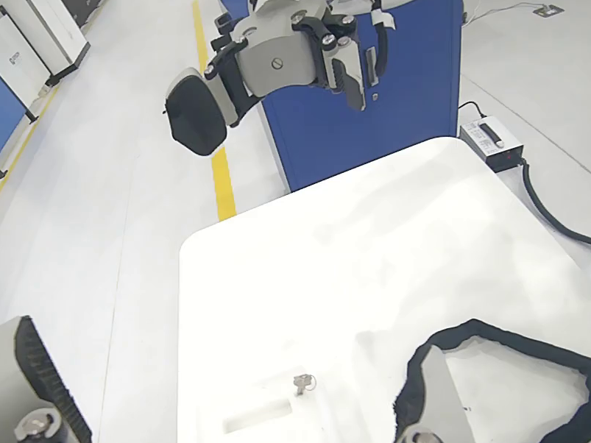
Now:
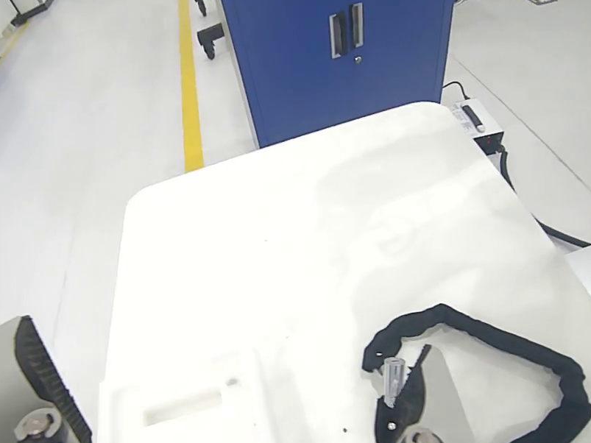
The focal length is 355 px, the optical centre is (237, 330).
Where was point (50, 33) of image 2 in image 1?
[82, 91]
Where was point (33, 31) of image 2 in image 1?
[66, 90]
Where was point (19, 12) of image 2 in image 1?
[52, 73]
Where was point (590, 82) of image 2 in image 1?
out of view
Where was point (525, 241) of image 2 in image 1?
[545, 258]
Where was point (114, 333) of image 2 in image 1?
[184, 362]
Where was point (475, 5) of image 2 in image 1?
[483, 24]
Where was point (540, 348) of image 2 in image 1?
[565, 352]
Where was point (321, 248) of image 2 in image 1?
[360, 276]
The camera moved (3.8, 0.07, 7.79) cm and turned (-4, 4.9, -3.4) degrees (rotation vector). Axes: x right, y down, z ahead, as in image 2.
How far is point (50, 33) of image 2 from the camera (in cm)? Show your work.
Match in image 1: (82, 91)
Lens distortion: too large to triangulate
Depth ≈ 385.7 cm
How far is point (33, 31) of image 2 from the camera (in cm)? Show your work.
Match in image 1: (66, 90)
Lens distortion: too large to triangulate
Depth ≈ 418.8 cm
